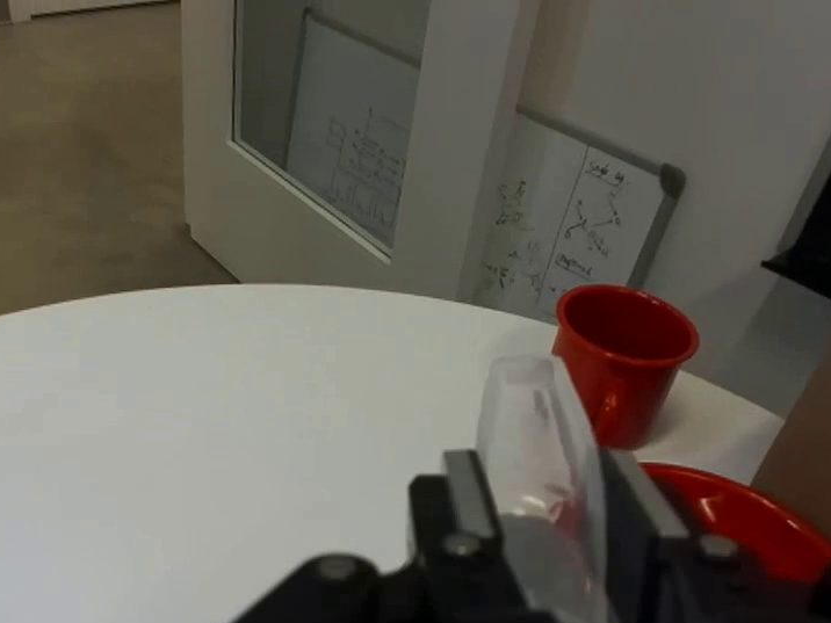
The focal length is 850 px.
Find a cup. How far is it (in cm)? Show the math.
Location: (627, 378)
Opposite edges: (558, 331), (666, 392)
Span in the image = sqrt((666 - 558)^2 + (392 - 331)^2) = 124 px
Real span ≈ 7.5 cm
Depth = focal length * real span / span in the image = 850 * 7.5 / 124 = 51.4 cm
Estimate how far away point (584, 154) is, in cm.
109.9
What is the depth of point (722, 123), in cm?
93.3
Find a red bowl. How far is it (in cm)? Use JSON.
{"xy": [735, 514], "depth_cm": 46.9}
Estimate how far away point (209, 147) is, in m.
1.919
